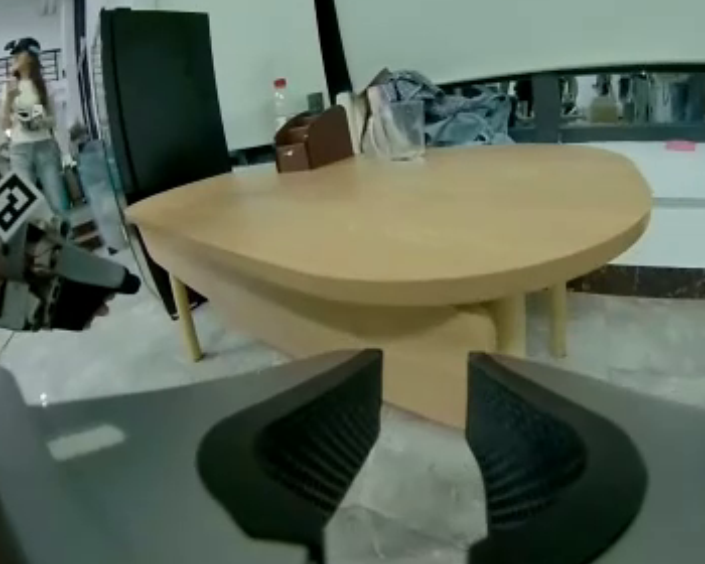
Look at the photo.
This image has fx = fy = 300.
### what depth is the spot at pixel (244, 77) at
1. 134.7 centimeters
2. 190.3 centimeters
1

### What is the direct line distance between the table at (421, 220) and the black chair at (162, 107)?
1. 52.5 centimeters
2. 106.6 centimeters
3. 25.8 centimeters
2

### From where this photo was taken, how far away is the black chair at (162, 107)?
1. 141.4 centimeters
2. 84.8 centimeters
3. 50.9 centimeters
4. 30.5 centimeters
2

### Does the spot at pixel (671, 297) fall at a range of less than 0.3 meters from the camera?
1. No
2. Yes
1

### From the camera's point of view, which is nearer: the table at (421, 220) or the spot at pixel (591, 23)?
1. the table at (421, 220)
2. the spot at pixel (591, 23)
1

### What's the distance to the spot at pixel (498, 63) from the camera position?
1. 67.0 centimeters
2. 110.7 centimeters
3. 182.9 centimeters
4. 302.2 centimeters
1

